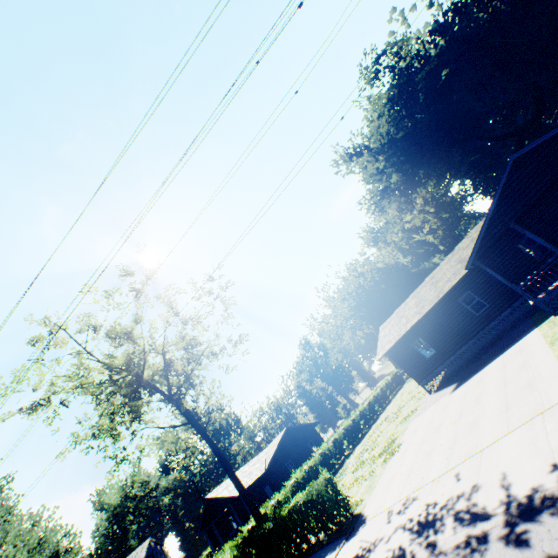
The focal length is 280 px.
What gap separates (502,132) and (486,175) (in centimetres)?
977

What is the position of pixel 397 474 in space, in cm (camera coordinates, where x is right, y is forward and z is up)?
(556, 1314, -922)

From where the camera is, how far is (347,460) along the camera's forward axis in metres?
27.2

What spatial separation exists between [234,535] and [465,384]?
38956 mm

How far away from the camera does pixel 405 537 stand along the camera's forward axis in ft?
26.4

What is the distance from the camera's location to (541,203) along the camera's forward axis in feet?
58.3

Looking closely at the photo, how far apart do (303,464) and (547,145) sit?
102 feet

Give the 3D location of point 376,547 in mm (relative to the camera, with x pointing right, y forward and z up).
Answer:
(3098, 8891, -8571)

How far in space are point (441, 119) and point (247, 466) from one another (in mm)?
50673

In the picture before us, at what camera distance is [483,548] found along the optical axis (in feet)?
18.4

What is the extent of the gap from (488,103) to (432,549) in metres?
41.8

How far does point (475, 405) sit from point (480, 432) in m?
2.99

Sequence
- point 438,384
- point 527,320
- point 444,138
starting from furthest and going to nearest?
point 444,138, point 438,384, point 527,320

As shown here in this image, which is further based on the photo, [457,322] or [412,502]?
[457,322]

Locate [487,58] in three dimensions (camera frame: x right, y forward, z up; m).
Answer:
(21.53, 28.77, 22.70)

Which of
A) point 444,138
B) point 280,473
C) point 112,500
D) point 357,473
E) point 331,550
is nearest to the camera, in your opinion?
point 331,550

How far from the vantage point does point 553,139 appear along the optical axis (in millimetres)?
13781

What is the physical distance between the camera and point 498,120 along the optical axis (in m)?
43.7

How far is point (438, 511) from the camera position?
783 cm

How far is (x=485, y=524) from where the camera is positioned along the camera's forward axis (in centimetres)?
612

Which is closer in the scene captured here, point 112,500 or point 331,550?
point 331,550

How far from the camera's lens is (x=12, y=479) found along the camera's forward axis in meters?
36.3

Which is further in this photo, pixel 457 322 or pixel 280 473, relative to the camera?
pixel 280 473
